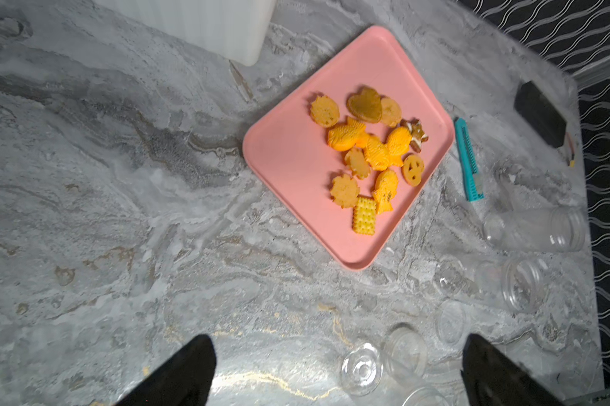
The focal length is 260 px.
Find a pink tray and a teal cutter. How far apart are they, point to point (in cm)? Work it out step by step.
Pink tray: pixel (290, 158), depth ≈ 32.5 cm
Teal cutter: pixel (473, 182), depth ≈ 45.0 cm
Gap in the image plane ≈ 29.5 cm
Depth gap = 45.0 − 32.5 = 12.5 cm
Total distance = √(gap in the image plane² + depth gap²) = √(29.5² + 12.5²) = 32.0 cm
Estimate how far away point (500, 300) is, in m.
0.461
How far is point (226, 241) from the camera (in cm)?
28.5
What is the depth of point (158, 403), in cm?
6.9
